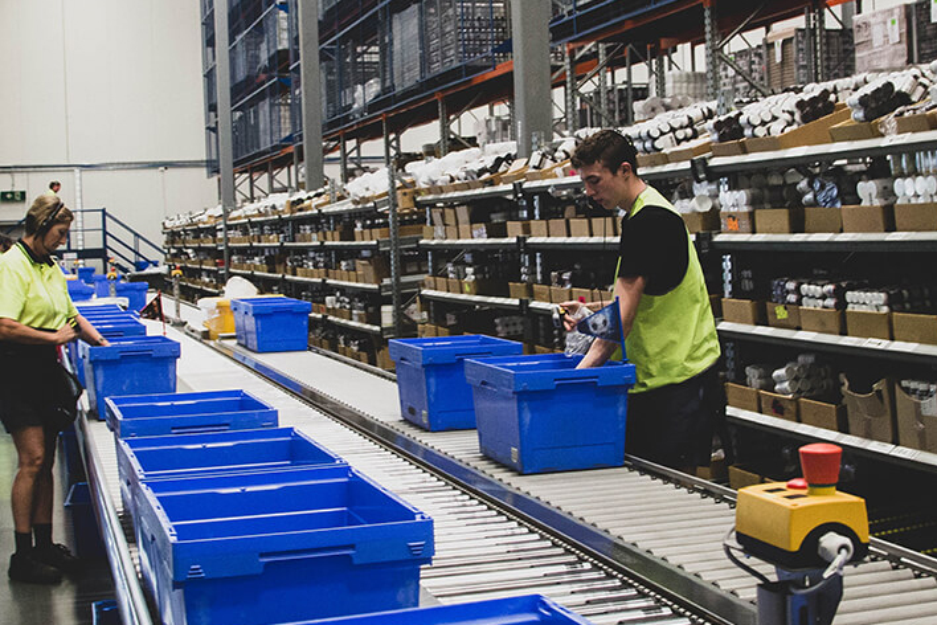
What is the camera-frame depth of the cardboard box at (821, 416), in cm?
558.2
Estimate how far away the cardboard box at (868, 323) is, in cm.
519.9
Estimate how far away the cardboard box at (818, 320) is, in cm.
549.6
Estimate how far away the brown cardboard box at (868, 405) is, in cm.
525.0
